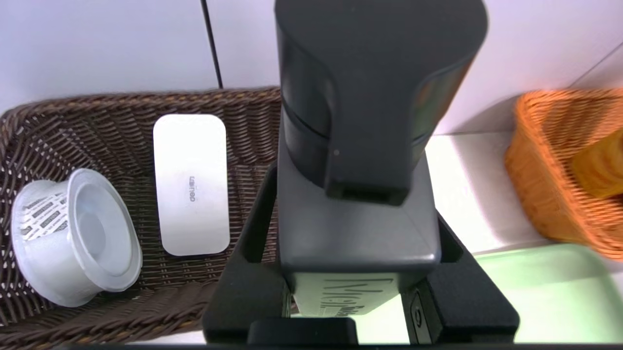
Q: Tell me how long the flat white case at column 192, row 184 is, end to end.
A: 13.1 centimetres
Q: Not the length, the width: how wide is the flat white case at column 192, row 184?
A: 6.1 centimetres
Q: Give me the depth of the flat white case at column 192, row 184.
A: 28.1 centimetres
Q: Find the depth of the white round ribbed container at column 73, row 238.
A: 22.1 centimetres
